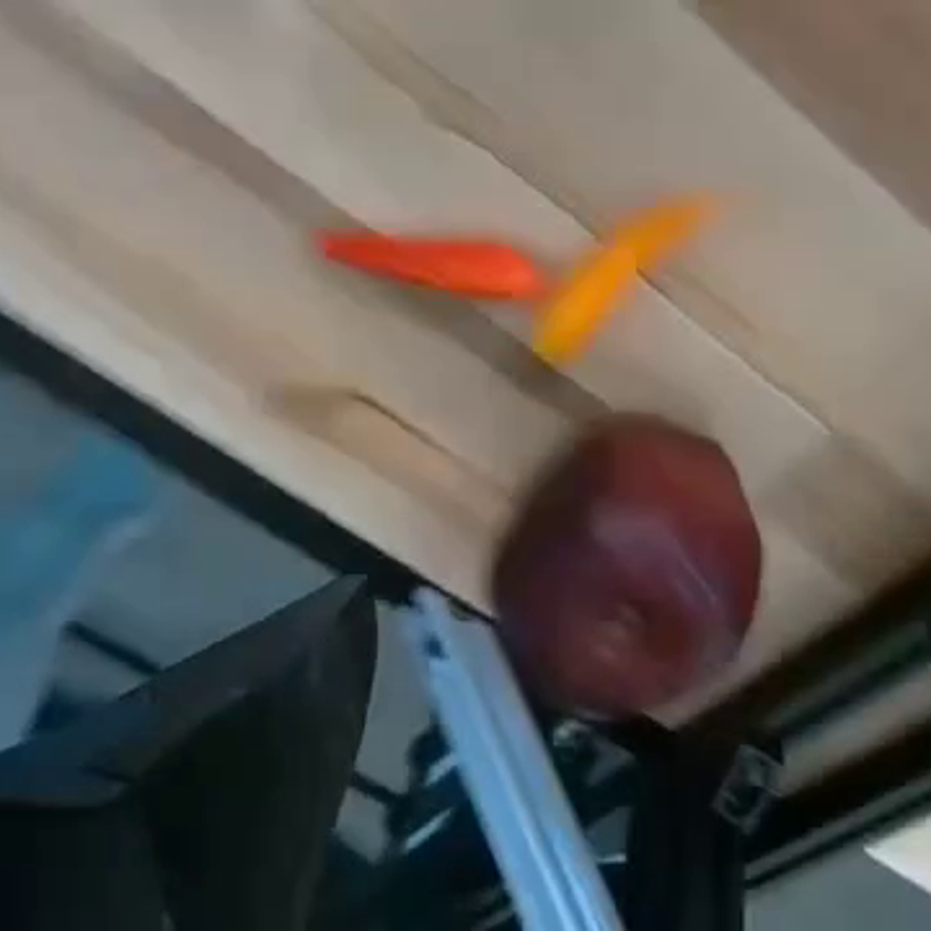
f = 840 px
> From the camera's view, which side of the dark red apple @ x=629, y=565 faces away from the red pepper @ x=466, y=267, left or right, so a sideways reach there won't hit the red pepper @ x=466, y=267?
right
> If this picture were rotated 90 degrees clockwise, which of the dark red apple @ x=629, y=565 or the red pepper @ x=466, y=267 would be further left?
the dark red apple
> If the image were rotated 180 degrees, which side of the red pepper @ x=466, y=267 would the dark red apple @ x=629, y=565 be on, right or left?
left
